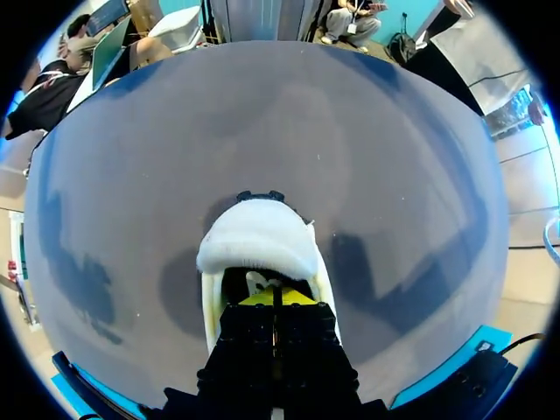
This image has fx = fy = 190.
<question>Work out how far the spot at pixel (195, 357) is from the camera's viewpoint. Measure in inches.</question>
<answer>6.0 in</answer>
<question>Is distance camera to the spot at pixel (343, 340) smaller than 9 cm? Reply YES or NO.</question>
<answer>NO</answer>
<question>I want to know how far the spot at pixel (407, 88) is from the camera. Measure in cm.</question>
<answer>21.7 cm</answer>
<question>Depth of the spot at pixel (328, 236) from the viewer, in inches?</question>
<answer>7.0 in</answer>
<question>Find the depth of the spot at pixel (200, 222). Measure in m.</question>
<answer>0.171 m</answer>
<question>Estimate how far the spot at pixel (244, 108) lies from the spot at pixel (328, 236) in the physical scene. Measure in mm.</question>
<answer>170 mm</answer>
